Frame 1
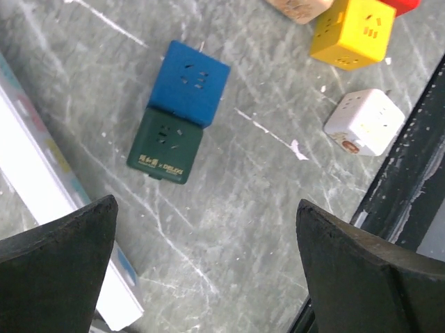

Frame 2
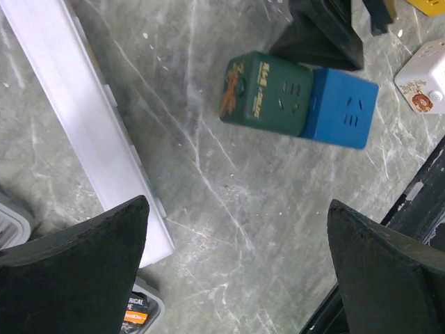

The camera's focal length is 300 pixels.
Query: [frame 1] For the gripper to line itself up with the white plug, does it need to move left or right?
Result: right
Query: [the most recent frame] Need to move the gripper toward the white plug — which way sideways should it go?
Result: right
